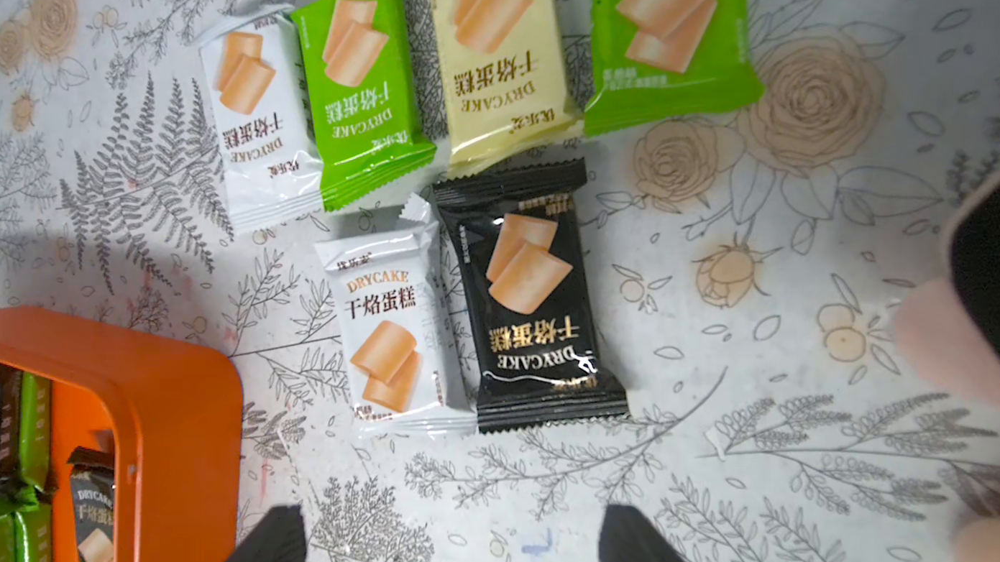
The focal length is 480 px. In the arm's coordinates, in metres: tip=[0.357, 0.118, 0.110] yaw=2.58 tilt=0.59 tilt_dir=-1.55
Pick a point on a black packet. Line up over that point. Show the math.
Black packet: at (547, 380)
Going straight down, the gripper lands at: (533, 414)
Gap right in the picture ≈ 0.006 m
Gap up in the picture ≈ 0.012 m
Picture right, in the arm's axes = (cos(yaw), sin(yaw)) = (cos(2.58), sin(2.58)) = (-0.846, 0.533)
Picture up, in the arm's axes = (-sin(yaw), cos(yaw)) = (-0.533, -0.846)
Move = gap right · picture right + gap up · picture up = 0.006 · (-0.846, 0.533) + 0.012 · (-0.533, -0.846) = (-0.011, -0.007) m
Goal = tip + move = (0.357, 0.118) + (-0.011, -0.007) = (0.346, 0.111) m
Length of the move = √((-0.011)² + (-0.007)²) = 0.013 m
Lined up already (within 0.02 m)? 0.013 < 0.02, so yes
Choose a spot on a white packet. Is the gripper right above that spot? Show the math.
White packet: at (274, 168)
Going straight down, the gripper lands at: (533, 414)
Gap right in the picture ≈ -0.110 m
Gap up in the picture ≈ 0.087 m
Picture right, in the arm's axes = (cos(yaw), sin(yaw)) = (cos(2.58), sin(2.58)) = (-0.846, 0.533)
Picture up, in the arm's axes = (-sin(yaw), cos(yaw)) = (-0.533, -0.846)
Move = gap right · picture right + gap up · picture up = -0.110 · (-0.846, 0.533) + 0.087 · (-0.533, -0.846) = (0.047, -0.132) m
Goal = tip + move = (0.357, 0.118) + (0.047, -0.132) = (0.404, -0.014) m
Length of the move = √(0.047² + (-0.132)²) = 0.140 m
Lined up (within 0.02 m)? 0.140 ≥ 0.02, so no
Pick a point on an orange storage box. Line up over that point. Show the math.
Orange storage box: at (154, 389)
Going straight down, the gripper lands at: (533, 414)
Gap right in the picture ≈ -0.148 m
Gap up in the picture ≈ 0.001 m
Picture right, in the arm's axes = (cos(yaw), sin(yaw)) = (cos(2.58), sin(2.58)) = (-0.846, 0.533)
Picture up, in the arm's axes = (-sin(yaw), cos(yaw)) = (-0.533, -0.846)
Move = gap right · picture right + gap up · picture up = -0.148 · (-0.846, 0.533) + 0.001 · (-0.533, -0.846) = (0.125, -0.080) m
Goal = tip + move = (0.357, 0.118) + (0.125, -0.080) = (0.482, 0.038) m
Length of the move = √(0.125² + (-0.080)²) = 0.148 m
Lined up already (within 0.02 m)? 0.148 ≥ 0.02, so no
